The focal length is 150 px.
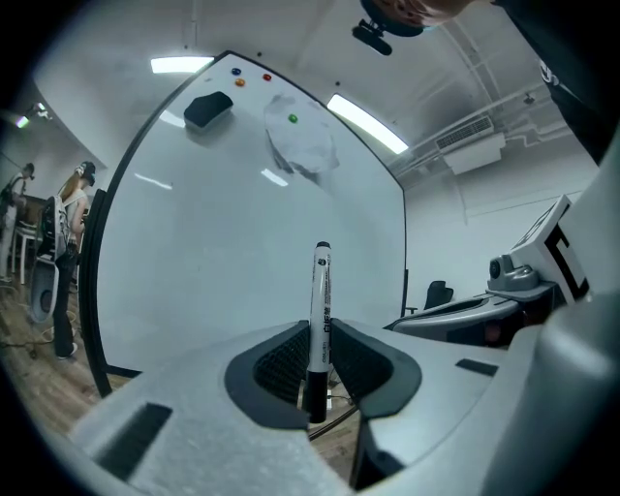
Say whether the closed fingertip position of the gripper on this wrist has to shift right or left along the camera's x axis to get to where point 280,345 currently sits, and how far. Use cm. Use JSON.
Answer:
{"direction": "left", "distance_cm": 2.5}

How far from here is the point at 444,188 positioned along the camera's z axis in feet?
6.623

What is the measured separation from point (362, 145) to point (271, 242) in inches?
25.99

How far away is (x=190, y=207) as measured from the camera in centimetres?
22.2

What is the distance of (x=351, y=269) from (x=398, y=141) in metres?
2.047

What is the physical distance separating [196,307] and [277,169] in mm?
357

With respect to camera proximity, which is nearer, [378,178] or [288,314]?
[288,314]

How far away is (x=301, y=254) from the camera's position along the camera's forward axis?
372mm

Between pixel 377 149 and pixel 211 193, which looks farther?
pixel 377 149

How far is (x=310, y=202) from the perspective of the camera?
1.301 ft

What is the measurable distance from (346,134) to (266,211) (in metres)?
0.529

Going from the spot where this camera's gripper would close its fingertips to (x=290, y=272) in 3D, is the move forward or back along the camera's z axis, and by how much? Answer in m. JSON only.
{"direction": "forward", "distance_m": 0.239}

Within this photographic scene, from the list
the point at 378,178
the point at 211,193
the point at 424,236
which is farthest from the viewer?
the point at 424,236

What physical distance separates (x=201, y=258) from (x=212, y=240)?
39 mm

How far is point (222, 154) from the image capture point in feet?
0.836

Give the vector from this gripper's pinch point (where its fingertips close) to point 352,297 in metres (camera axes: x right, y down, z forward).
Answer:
(0.129, 0.122, 0.379)

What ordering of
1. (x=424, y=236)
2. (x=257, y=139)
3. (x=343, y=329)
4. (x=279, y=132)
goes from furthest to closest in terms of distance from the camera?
1. (x=424, y=236)
2. (x=279, y=132)
3. (x=257, y=139)
4. (x=343, y=329)

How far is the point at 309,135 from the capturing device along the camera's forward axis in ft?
1.274

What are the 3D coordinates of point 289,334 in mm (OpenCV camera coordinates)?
(-15, 54, 83)

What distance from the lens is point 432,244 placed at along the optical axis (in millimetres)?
2096

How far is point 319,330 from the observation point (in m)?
0.107

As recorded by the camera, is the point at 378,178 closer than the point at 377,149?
Yes

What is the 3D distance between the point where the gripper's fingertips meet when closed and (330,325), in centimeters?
1.0

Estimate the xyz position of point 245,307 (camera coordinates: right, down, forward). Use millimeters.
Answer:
(-142, 125, 279)

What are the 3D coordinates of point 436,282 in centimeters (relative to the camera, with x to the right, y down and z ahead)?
(196.2, 54.9, 189.1)

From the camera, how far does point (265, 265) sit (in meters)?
0.312

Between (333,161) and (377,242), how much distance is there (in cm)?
39.6
